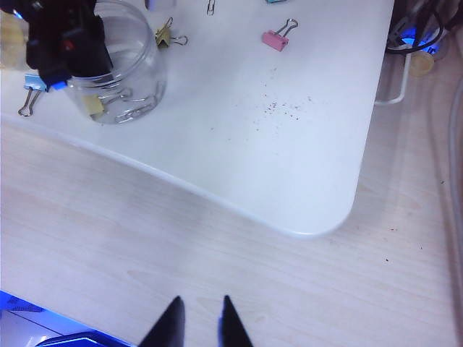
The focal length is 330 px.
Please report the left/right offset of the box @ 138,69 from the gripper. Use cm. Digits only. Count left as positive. 9.1
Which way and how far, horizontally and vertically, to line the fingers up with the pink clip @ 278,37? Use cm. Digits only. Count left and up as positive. -5.0, 1.7
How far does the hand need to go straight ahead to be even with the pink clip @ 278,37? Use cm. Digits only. 33.3
